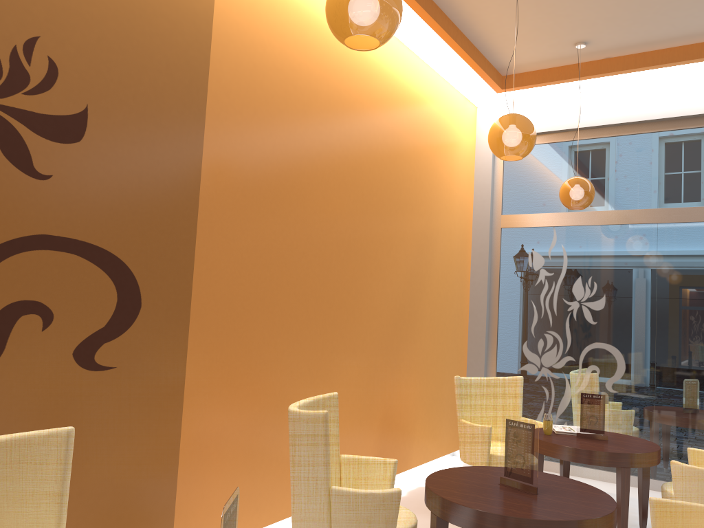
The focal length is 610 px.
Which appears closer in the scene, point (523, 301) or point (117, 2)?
point (117, 2)

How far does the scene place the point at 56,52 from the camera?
8.75 feet

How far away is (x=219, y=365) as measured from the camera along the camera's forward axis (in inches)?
138

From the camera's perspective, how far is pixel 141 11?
3050 mm

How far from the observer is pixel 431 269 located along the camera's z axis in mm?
5884

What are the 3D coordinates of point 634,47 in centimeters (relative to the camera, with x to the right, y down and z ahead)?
(254, -195, 548)

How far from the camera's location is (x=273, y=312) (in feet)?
12.8

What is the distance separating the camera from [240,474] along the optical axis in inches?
144

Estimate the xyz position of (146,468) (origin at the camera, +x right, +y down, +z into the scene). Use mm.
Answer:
(-1037, 1033, 3080)

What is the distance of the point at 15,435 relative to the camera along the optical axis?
80.9 inches

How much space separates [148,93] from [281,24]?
1268 millimetres

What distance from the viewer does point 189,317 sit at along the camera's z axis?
3.31 meters

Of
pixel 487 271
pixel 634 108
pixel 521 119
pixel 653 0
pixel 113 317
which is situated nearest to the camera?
pixel 113 317

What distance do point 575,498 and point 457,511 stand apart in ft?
1.97

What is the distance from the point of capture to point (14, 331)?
252 cm

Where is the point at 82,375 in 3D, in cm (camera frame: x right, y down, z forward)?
(-123, 51, 278)

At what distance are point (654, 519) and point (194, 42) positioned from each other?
335cm

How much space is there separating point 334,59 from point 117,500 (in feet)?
10.6

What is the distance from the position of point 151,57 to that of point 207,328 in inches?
57.6

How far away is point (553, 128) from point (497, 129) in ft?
9.68

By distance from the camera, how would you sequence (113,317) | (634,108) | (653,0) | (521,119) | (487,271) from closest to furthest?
1. (113,317)
2. (521,119)
3. (653,0)
4. (634,108)
5. (487,271)

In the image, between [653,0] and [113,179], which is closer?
[113,179]

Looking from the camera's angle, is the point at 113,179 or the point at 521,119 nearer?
the point at 113,179
